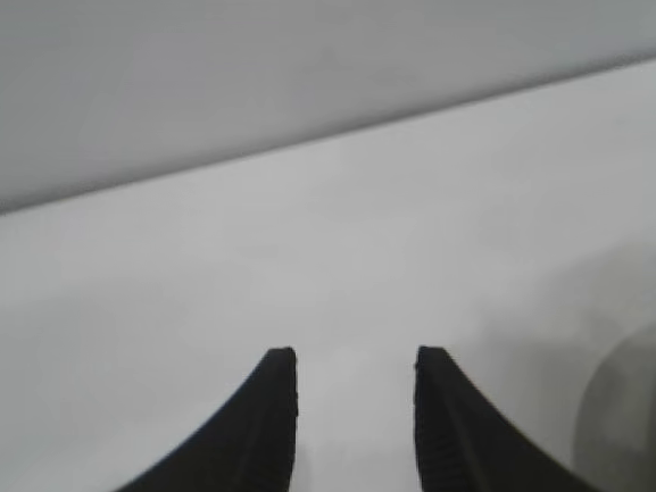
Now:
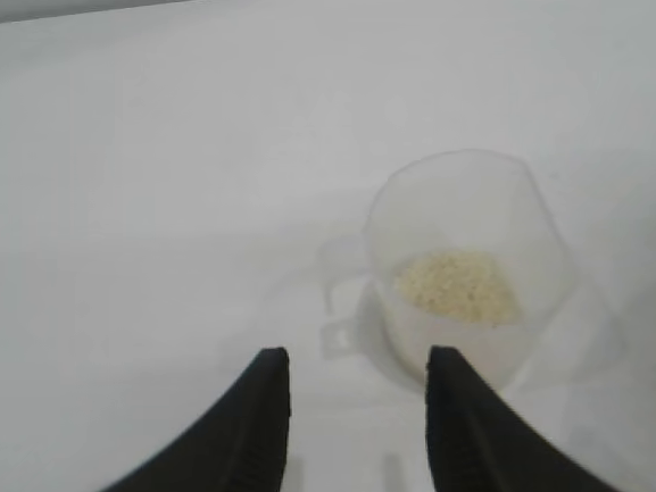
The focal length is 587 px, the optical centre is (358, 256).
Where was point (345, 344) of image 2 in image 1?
out of view
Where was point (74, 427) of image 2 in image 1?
out of view
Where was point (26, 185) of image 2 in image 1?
out of view
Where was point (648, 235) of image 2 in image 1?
out of view
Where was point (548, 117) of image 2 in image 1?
[355, 369]
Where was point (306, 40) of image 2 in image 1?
[56, 287]
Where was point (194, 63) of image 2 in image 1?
out of view
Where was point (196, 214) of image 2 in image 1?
out of view
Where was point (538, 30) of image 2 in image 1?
[325, 245]
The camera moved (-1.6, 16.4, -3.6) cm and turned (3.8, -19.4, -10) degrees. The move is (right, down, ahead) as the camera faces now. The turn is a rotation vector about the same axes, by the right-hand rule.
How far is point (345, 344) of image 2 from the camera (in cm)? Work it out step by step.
Match in image 1: out of view, so can't triangulate
Depth by eye ~ 25.9 cm
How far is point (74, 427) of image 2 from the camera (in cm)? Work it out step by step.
Match in image 1: out of view, so can't triangulate
Depth by eye ~ 24.5 cm
